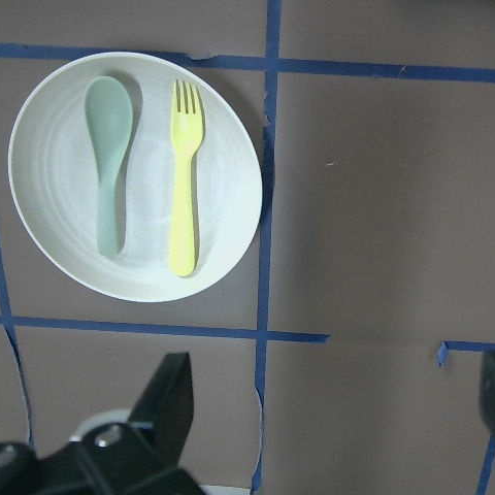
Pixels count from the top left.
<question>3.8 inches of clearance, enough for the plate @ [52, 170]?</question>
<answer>no</answer>
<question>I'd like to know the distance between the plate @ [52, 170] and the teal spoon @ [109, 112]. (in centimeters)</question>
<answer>My estimate is 7.2 centimeters.</answer>
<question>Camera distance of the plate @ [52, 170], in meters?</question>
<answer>Depth: 0.396 meters.</answer>
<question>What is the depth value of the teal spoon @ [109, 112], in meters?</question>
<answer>Its depth is about 0.376 meters.</answer>
